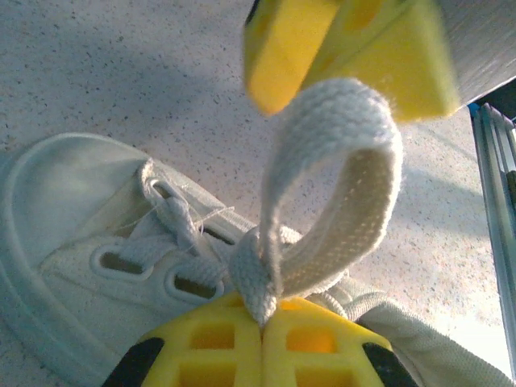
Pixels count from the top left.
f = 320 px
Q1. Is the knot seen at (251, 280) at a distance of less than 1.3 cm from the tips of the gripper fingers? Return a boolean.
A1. False

